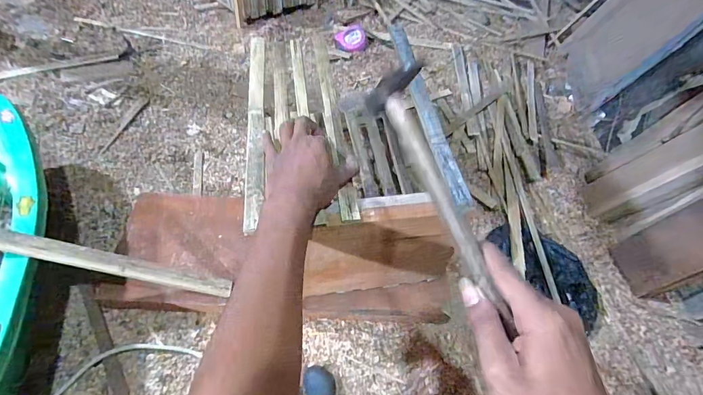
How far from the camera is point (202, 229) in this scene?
662 millimetres

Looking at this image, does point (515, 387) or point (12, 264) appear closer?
point (515, 387)

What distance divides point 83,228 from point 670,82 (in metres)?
1.169

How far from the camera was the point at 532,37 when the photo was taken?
4.159 ft

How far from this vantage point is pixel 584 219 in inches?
29.76

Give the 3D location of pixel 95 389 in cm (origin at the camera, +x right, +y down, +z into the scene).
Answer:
(-35.2, 26.4, 53.1)

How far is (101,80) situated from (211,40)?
1.021 ft

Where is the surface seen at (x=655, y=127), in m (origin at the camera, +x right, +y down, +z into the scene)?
(0.579, -0.134, 0.736)

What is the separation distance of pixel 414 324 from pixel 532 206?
1.227ft

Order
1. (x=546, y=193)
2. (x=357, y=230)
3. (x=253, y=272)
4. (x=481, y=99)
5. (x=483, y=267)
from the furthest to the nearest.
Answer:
(x=481, y=99), (x=546, y=193), (x=357, y=230), (x=253, y=272), (x=483, y=267)

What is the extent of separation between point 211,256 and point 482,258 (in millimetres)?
477

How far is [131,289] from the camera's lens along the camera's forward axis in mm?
610

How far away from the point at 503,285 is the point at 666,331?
1.792ft

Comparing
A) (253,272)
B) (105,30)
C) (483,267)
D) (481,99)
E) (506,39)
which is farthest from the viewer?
(506,39)

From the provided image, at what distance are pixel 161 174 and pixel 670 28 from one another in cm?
113.7

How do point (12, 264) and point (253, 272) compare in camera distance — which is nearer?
point (253, 272)

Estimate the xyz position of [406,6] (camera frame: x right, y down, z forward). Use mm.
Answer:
(184, -644, 1300)

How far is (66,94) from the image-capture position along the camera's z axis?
88.0 centimetres

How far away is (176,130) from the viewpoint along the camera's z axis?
2.791ft

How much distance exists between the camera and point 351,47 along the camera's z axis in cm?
108.9

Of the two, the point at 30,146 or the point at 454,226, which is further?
the point at 30,146

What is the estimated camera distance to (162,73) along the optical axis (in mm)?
966

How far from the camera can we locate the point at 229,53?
1062 millimetres
